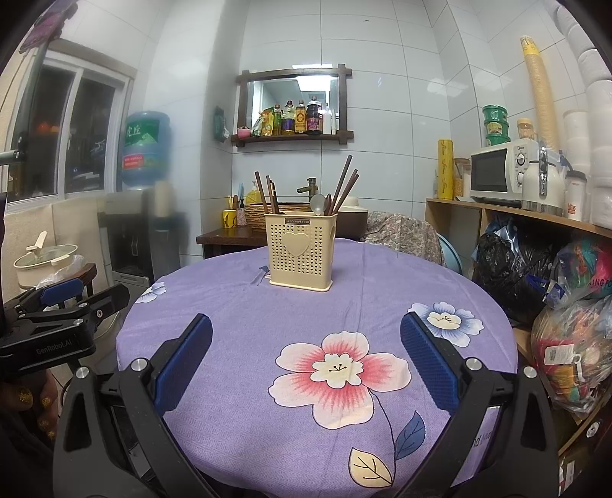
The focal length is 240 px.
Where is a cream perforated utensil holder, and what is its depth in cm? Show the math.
Location: (300, 239)
Endpoints: (268, 248), (333, 253)
Span in pixels = √((333 - 268)² + (253 - 248)²) = 65 px
True span ≈ 13.4 cm
Depth = focal length × true span / span in pixels = 240 × 13.4 / 65 = 49.5 cm
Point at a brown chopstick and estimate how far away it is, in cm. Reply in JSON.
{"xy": [354, 177], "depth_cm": 47.2}
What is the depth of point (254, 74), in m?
1.249
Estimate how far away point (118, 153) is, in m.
0.927
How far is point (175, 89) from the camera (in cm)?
97.0
